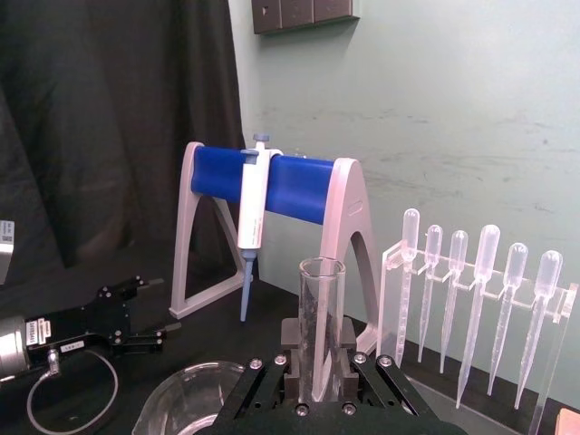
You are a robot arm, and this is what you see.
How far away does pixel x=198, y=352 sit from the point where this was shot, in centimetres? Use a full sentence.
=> The depth of pixel x=198, y=352 is 51.4 centimetres.
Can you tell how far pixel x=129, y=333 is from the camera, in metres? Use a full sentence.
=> From where the picture was taken, pixel x=129, y=333 is about 0.395 metres away.
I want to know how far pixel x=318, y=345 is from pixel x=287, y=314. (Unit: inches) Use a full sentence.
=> Measured in 3D, the distance from pixel x=318, y=345 to pixel x=287, y=314 is 18.4 inches.
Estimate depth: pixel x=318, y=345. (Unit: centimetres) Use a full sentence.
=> Pixel x=318, y=345 appears at a camera distance of 14.1 centimetres.
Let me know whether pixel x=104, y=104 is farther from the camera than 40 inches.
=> nope
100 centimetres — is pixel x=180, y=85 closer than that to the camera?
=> yep
